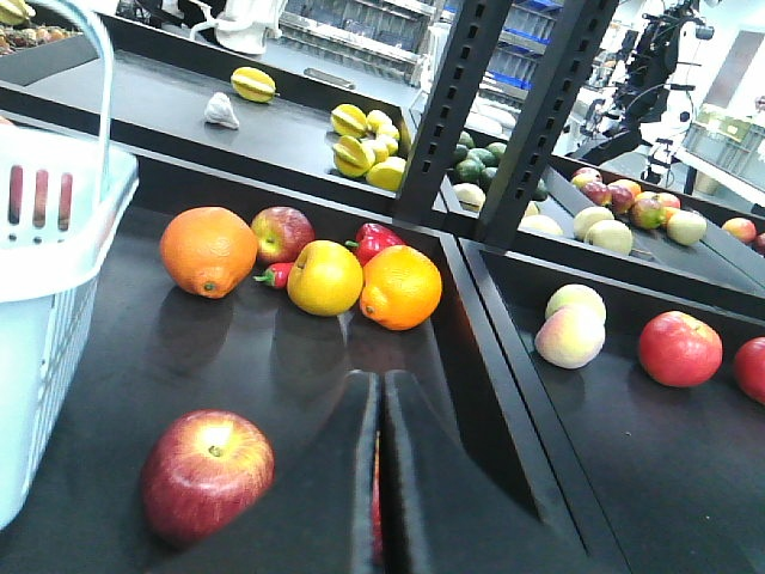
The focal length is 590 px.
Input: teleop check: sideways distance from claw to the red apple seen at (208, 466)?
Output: 0.10 metres left
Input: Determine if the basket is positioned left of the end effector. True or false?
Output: true
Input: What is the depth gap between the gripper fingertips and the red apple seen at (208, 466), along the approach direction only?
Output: 0.18 metres
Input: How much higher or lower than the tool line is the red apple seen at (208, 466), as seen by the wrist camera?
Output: 0.15 metres down
